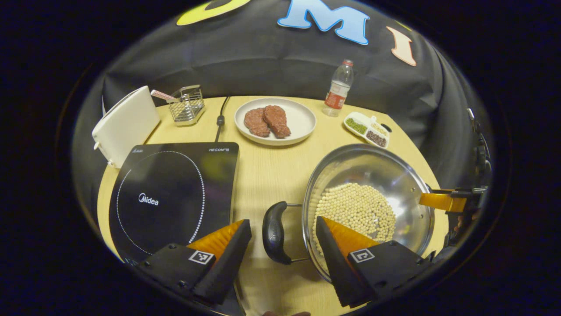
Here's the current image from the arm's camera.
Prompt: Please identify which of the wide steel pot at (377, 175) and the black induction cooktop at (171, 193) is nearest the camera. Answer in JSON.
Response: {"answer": "black induction cooktop"}

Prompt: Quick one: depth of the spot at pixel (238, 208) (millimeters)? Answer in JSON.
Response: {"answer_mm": 207}

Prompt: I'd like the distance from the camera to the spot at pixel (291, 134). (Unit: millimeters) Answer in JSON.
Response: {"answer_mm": 329}

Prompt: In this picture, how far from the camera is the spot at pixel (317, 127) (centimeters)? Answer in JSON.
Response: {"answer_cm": 37}

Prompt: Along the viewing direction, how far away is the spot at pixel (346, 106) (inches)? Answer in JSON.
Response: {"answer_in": 20}

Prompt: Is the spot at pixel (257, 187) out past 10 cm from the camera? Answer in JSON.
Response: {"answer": true}

